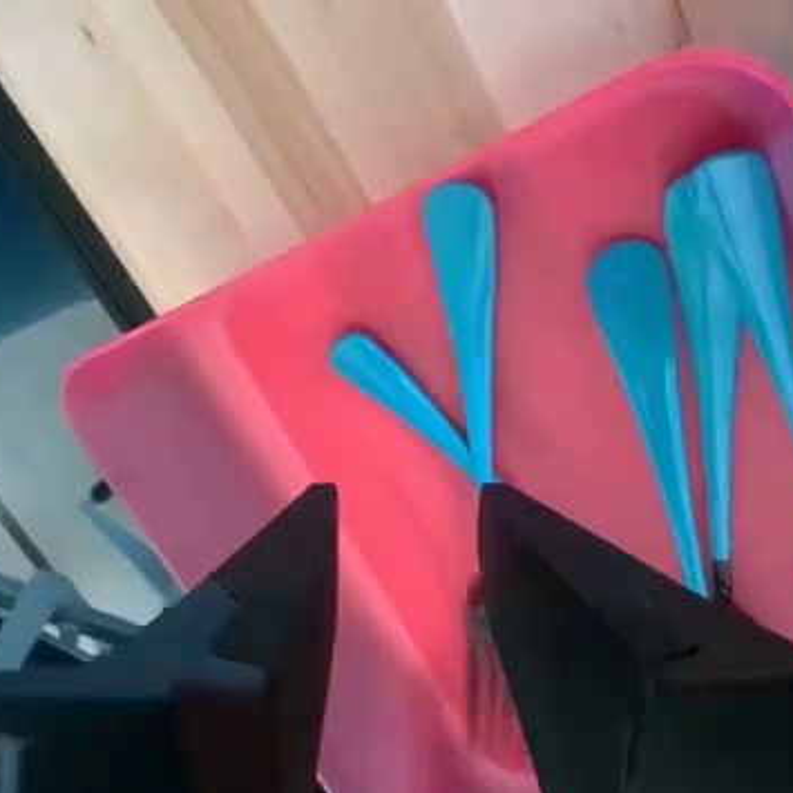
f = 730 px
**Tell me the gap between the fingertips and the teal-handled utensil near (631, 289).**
Distance from the claw tips to the teal-handled utensil near (631, 289) is estimated at 11.1 cm.

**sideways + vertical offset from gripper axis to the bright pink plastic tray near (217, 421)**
Aligning the claw with the bright pink plastic tray near (217, 421) in the gripper's own frame takes 6.0 cm left and 4.2 cm down.

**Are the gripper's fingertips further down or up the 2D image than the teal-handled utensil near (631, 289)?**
The gripper's fingertips are further down in the 2D image.

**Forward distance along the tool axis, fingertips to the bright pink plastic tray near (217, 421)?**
Moving straight along its axis, the tool tip reaches the level of the bright pink plastic tray near (217, 421) after 14.5 cm.

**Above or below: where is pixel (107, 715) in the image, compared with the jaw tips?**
Pixel (107, 715) appears below the jaw tips in the image.

